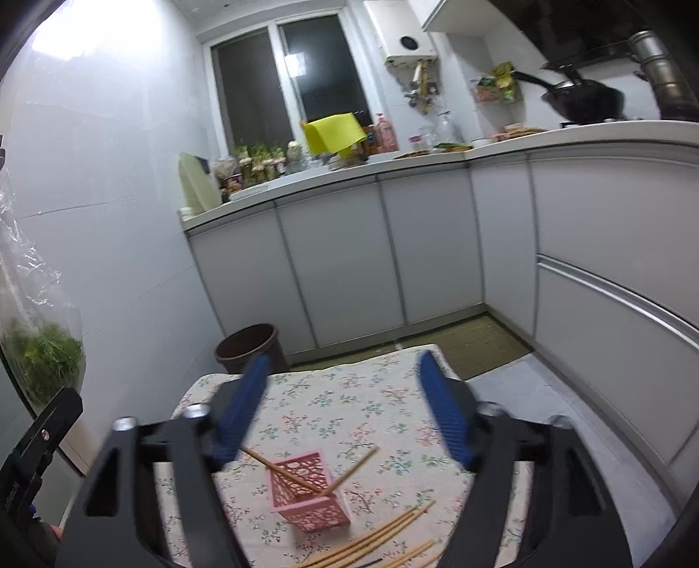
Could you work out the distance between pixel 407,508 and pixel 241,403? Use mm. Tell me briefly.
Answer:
Approximately 324 millimeters.
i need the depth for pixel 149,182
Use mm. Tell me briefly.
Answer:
729 millimeters.
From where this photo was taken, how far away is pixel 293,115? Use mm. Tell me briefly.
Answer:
Maybe 1439 millimeters.
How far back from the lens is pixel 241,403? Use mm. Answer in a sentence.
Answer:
I'd estimate 87 millimeters.
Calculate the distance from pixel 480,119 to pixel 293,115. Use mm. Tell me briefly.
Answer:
1127 millimeters or so.
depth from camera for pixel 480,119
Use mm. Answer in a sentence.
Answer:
Its depth is about 1094 millimeters.
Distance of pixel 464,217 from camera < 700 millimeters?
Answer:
No
